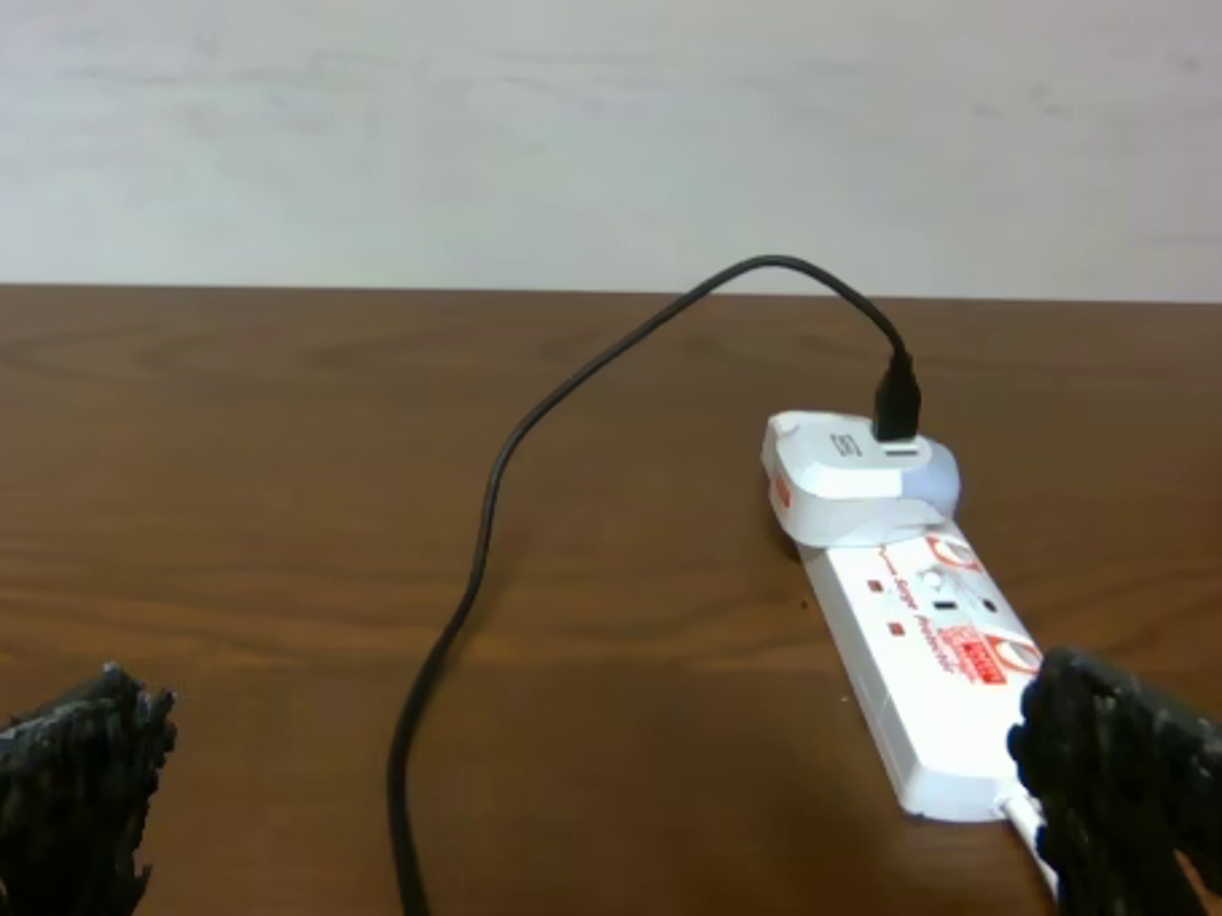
The width of the socket near (935, 651) is 6.5 centimeters.
The camera sees the socket near (935, 651) at a depth of 29.5 centimeters.
